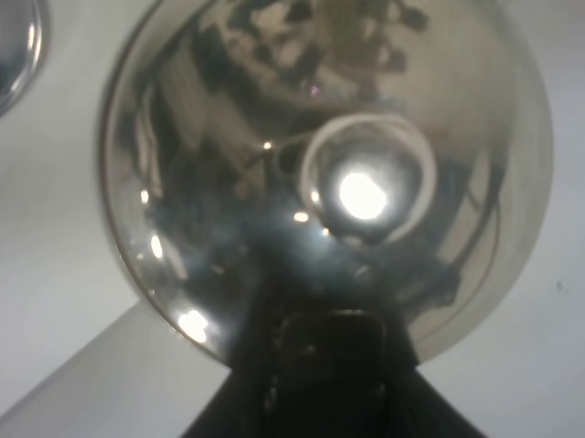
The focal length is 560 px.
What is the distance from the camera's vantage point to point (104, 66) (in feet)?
0.741

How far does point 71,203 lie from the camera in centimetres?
28.2

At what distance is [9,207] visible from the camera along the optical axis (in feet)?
0.875

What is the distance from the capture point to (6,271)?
304 mm

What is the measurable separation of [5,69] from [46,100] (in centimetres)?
2.1

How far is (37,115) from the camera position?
232 millimetres

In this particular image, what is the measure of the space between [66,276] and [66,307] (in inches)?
0.83

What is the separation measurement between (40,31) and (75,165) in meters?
0.073

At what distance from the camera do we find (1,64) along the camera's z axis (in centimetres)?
20.7

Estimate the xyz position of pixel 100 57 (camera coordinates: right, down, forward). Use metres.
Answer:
(-0.077, -0.064, 0.222)

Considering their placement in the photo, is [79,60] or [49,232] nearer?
[79,60]

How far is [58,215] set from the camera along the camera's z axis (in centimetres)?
28.5

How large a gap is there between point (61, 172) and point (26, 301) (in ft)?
0.324

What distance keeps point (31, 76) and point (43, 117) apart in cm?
2.2

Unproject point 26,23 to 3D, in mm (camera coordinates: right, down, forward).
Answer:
(-95, -70, 199)

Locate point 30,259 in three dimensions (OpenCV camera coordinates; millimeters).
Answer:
(-142, 21, 302)

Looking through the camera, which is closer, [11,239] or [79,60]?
[79,60]

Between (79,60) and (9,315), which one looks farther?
(9,315)

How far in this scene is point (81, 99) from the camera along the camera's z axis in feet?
0.769

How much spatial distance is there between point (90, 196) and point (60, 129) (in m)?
0.048

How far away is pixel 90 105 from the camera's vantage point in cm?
23.8
